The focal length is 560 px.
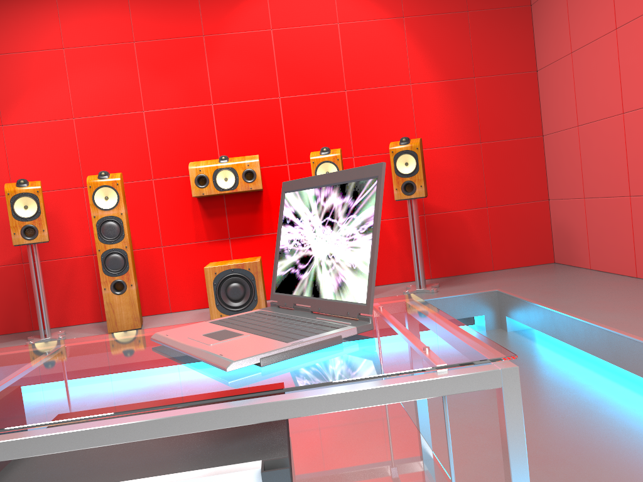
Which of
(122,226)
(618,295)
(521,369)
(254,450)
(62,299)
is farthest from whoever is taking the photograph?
(62,299)

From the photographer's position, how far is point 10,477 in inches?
32.1

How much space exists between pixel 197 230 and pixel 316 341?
341cm

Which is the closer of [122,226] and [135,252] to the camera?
[122,226]

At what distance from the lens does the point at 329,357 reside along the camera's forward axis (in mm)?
821

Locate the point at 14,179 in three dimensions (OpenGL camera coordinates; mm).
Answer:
(-2212, 441, -4015)

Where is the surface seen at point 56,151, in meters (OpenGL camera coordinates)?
(-1.92, 0.65, -4.03)

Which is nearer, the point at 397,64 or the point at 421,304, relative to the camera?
the point at 421,304

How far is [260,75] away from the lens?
413 cm

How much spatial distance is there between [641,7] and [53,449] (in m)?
3.54

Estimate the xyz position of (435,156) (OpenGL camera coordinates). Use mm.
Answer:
(874, 648, -4270)

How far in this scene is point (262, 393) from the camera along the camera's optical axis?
0.70m

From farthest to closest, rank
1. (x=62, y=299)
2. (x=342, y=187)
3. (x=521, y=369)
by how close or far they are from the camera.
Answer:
(x=62, y=299)
(x=521, y=369)
(x=342, y=187)

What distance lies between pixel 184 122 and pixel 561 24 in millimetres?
2768

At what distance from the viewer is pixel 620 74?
131 inches

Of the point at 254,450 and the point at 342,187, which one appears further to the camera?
the point at 342,187

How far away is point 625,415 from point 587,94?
2.36m

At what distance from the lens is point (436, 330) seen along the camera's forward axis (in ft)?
2.97

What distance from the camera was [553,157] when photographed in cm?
422

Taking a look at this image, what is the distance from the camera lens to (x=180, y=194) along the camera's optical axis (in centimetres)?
412

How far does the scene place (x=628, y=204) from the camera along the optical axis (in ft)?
11.2

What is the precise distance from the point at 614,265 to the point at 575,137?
3.06ft

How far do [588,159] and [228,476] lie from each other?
3.68 meters
